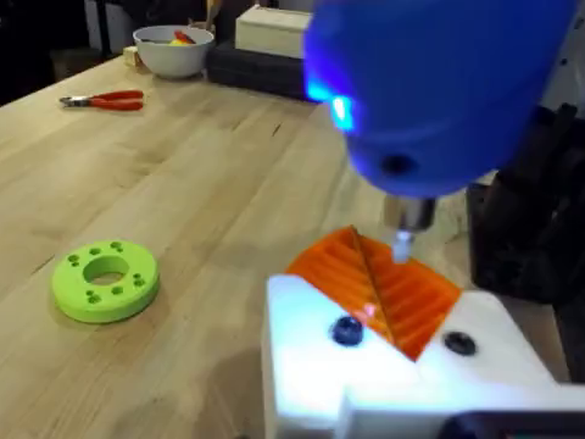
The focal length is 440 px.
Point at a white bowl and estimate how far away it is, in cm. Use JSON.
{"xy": [173, 50], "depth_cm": 79.1}
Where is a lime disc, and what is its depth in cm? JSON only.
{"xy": [105, 279], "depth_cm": 39.5}
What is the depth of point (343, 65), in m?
0.077
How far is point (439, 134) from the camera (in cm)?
7.8
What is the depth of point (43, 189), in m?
0.518
